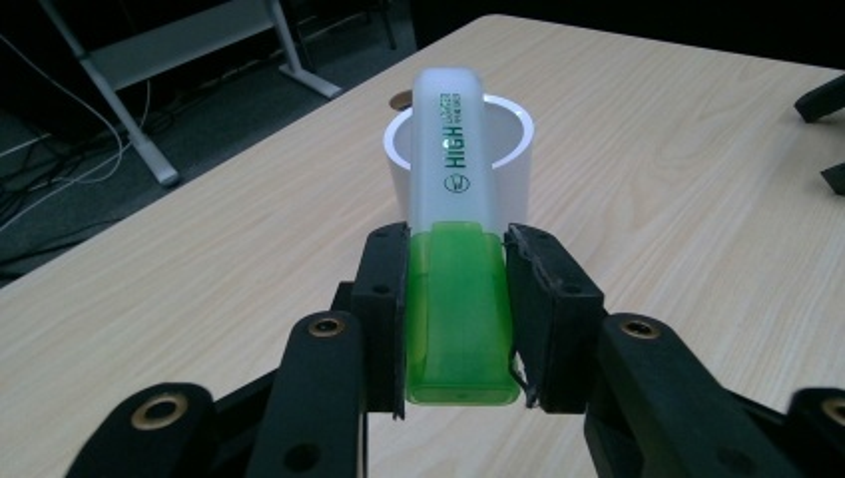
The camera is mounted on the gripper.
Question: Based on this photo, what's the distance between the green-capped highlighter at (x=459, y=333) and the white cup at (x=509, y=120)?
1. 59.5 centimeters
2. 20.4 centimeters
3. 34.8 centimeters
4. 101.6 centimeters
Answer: 2

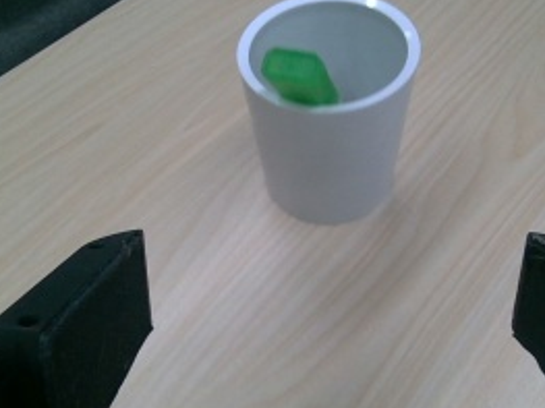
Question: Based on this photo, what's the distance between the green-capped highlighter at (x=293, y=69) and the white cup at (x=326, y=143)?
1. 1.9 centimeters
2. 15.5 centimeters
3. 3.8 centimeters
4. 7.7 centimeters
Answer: 3

